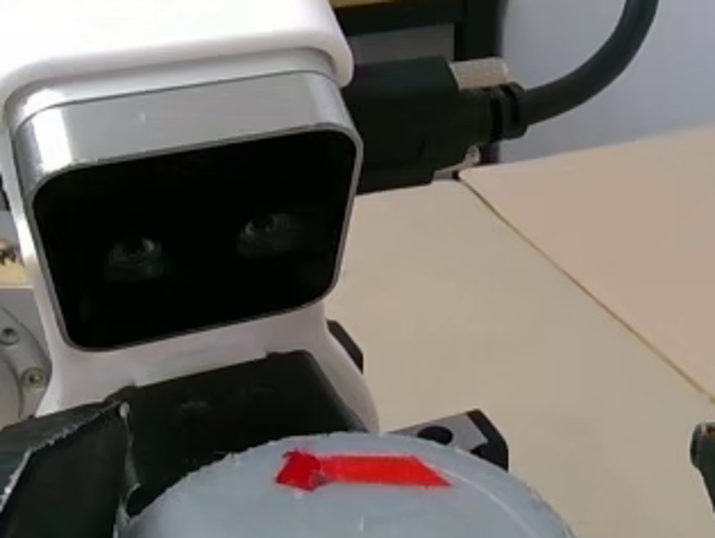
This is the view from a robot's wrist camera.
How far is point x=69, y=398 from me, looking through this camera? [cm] 14.0 cm
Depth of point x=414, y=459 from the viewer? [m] 0.094 m
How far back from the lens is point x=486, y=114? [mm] 144 mm
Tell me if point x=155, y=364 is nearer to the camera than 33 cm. yes
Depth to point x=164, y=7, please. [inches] 4.6 in
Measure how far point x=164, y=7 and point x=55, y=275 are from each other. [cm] 3.7 cm
